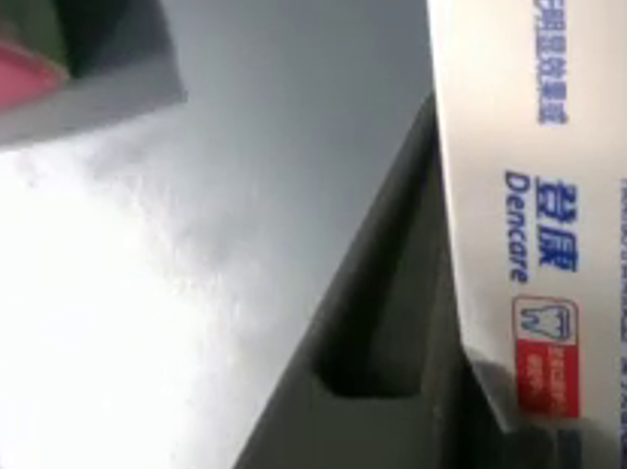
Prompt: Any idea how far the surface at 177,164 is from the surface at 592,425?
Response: ~129 millimetres

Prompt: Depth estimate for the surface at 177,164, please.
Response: ~201 millimetres

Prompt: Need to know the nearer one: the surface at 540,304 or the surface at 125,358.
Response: the surface at 540,304

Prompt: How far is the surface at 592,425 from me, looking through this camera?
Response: ~85 millimetres

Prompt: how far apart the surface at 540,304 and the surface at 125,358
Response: ~132 millimetres

